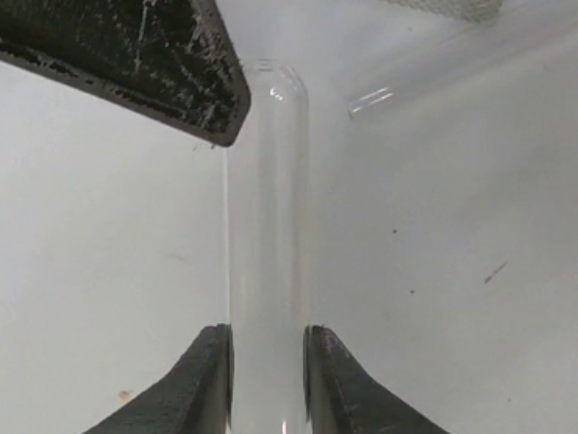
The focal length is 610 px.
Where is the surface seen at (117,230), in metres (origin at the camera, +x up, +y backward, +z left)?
(-0.006, -0.254, 0.072)

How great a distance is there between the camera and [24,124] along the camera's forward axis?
0.900 ft

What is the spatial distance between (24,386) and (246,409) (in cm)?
14.4

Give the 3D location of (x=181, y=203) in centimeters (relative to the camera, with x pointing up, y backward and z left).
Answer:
(0.5, -25.1, 4.4)

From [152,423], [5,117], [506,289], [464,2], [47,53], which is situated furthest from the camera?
[5,117]

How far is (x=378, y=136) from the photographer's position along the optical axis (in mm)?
242

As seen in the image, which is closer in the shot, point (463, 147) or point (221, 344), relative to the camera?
point (221, 344)

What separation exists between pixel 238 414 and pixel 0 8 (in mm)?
101

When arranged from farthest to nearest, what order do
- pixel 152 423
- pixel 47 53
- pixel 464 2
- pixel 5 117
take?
pixel 5 117 > pixel 464 2 > pixel 47 53 > pixel 152 423

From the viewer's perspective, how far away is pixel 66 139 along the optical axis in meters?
0.268

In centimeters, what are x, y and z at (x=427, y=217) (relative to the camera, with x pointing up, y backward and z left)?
(-0.1, -23.1, -5.2)

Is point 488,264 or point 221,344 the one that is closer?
point 221,344

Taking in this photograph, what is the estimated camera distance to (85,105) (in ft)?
0.886

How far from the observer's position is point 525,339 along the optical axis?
0.706 feet

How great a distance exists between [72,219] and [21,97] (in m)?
0.064

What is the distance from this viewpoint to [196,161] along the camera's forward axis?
0.834ft

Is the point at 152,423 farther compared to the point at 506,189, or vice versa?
the point at 506,189

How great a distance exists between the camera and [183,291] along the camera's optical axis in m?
0.243

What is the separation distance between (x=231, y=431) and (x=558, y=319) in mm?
129

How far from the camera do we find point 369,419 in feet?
0.284

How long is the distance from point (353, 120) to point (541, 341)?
4.24 inches

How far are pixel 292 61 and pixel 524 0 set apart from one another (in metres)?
0.091

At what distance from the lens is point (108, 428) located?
83mm
